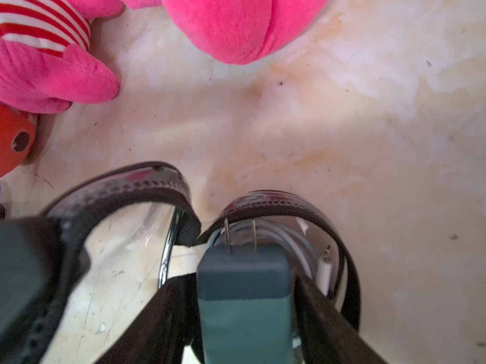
fingertip-to-teal plug adapter lateral offset: Right 0.003 m.
